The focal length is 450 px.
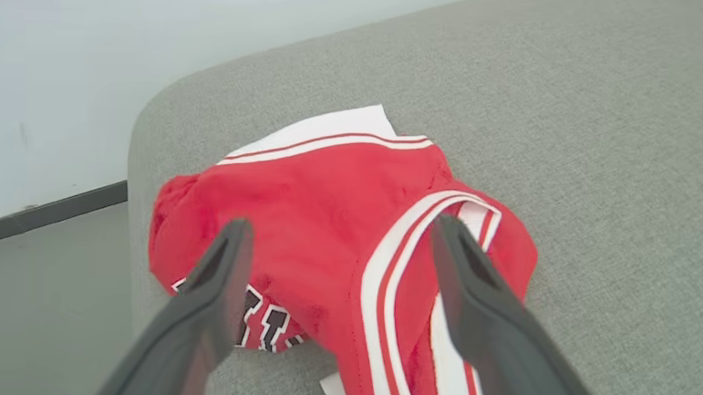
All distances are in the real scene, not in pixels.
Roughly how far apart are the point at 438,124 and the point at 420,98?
3.2 cm

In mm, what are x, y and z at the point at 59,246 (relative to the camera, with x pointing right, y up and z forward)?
(-477, -81, 707)

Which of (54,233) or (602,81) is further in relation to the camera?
(54,233)

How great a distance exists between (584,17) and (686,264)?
28.3 centimetres

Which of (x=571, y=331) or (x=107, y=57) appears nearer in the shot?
(x=571, y=331)

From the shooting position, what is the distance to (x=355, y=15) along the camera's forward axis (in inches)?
28.24

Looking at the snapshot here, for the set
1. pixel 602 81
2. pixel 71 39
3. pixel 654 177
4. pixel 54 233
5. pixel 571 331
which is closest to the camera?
pixel 571 331

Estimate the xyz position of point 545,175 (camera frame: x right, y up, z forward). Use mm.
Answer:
(139, 15, 334)

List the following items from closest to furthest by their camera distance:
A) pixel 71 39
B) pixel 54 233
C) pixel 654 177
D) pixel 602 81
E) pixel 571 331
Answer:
pixel 571 331, pixel 654 177, pixel 602 81, pixel 71 39, pixel 54 233

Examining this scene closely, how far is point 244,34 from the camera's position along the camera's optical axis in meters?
0.691

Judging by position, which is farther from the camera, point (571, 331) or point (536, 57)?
point (536, 57)

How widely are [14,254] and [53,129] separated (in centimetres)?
21.9

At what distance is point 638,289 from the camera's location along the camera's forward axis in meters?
0.276

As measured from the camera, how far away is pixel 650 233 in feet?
0.987

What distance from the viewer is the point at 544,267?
286mm

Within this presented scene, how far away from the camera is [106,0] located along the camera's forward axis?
1.958 ft

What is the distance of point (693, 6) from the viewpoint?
0.474 metres

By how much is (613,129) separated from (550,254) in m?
0.135

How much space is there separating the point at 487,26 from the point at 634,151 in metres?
0.188

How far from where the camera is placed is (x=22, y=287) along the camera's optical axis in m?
0.658

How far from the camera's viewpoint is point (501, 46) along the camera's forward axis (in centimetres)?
43.7

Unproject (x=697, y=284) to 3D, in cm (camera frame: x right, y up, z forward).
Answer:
(20.5, -5.1, 27.7)

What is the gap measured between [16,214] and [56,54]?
1.061 ft
